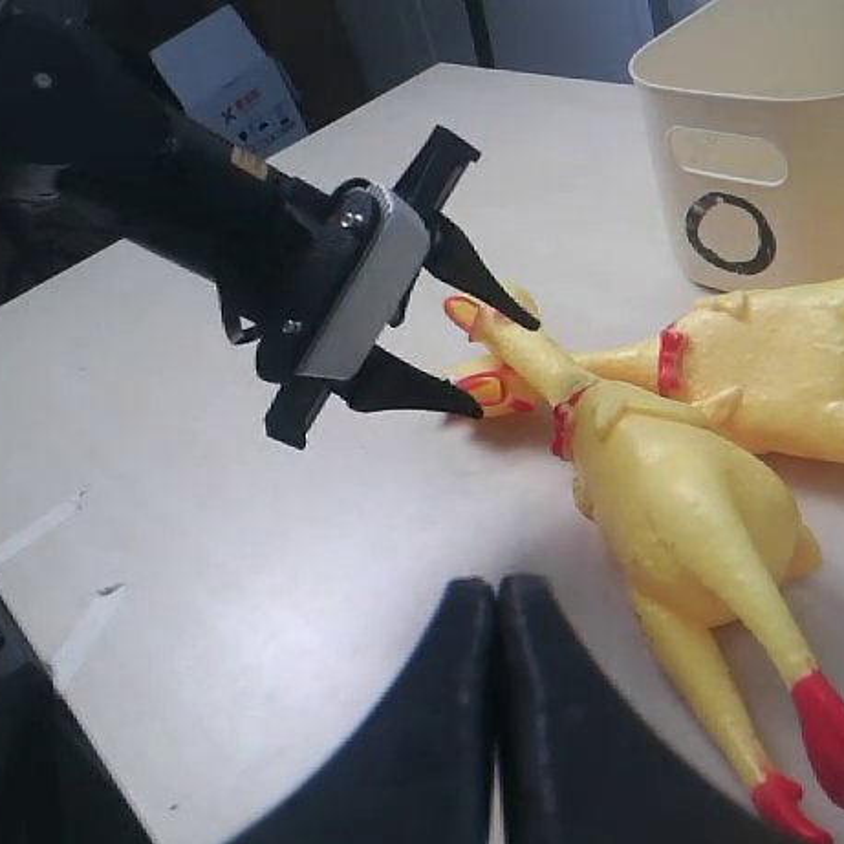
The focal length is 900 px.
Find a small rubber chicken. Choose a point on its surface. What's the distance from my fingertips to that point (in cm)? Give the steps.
Where the fingertips would meet: at (493, 641), depth ~ 12.0 cm
Small rubber chicken: at (705, 530), depth ~ 34.0 cm
Forward = object depth - fingertip depth = 34.0 - 12.0 = 22.0 cm
Right of the fingertips ~ 7.9 cm
Down from the fingertips ~ 1.6 cm
Distance = sqrt(forward**2 + right**2 + down**2) = sqrt(22.0**2 + 7.9**2 + 1.6**2) = 23.4 cm
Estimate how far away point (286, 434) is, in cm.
36.5
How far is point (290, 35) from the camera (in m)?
1.870
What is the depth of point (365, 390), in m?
0.394
